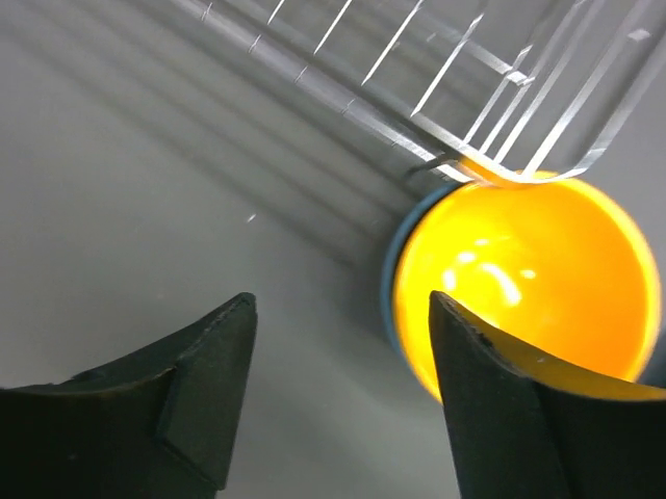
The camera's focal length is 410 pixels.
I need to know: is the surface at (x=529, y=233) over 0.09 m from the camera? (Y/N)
Y

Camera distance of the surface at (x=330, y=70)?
0.232 m

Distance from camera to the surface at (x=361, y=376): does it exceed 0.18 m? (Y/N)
Y

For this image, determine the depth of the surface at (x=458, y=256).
0.222 m

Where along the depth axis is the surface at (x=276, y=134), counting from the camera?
0.231 m

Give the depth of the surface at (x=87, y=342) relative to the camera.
0.228 m

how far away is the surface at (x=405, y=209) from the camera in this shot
0.231 m

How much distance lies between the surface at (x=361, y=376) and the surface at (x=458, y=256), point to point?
0.087 m

